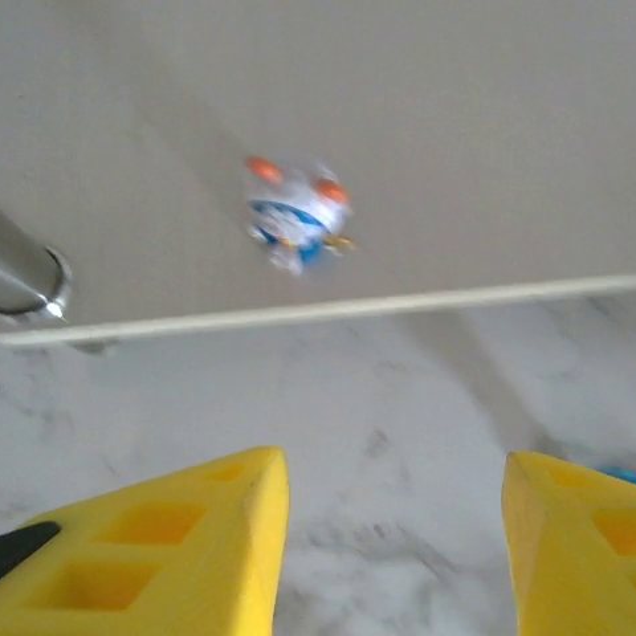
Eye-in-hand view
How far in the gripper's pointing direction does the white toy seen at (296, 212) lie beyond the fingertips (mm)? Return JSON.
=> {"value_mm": 92}
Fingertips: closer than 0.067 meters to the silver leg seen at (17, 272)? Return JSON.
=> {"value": false}
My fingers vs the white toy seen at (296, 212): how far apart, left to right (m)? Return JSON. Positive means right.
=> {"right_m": -0.034}
